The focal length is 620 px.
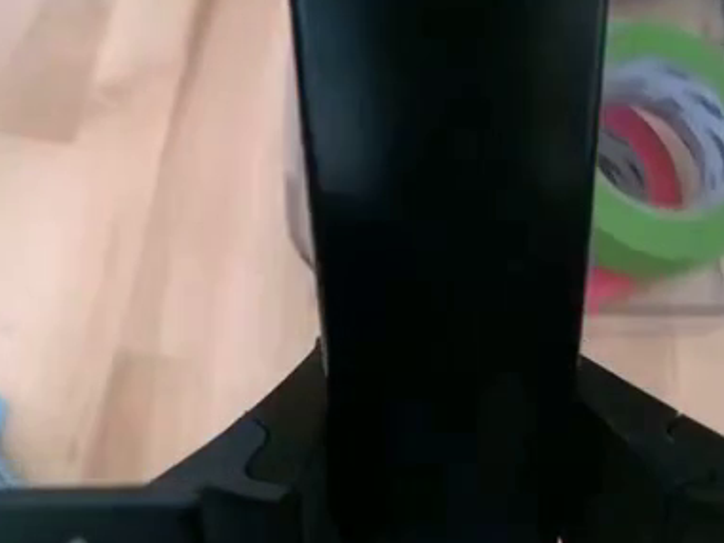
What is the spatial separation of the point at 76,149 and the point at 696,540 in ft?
1.111

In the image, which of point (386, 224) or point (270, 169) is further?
point (270, 169)

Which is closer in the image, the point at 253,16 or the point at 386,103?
the point at 386,103

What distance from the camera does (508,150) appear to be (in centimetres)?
6.5

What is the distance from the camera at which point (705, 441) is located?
0.220 ft

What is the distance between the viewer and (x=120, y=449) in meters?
0.286

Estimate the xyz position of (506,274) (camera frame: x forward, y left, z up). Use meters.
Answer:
(0.071, -0.017, 0.000)

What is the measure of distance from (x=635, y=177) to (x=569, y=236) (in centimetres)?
28.2

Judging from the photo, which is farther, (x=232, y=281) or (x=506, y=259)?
(x=232, y=281)

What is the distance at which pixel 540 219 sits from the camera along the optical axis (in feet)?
0.223

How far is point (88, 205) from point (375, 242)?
0.288 meters

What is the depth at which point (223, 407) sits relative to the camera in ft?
0.970

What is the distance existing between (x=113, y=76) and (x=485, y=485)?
332 mm

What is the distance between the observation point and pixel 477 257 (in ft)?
0.230

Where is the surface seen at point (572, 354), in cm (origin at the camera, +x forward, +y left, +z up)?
(7.5, -2.6, -1.0)

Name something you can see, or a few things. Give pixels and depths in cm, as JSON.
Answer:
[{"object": "black stapler", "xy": [441, 242], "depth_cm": 7.0}]

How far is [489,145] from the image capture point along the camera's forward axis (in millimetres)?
65

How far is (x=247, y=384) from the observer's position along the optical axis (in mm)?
300
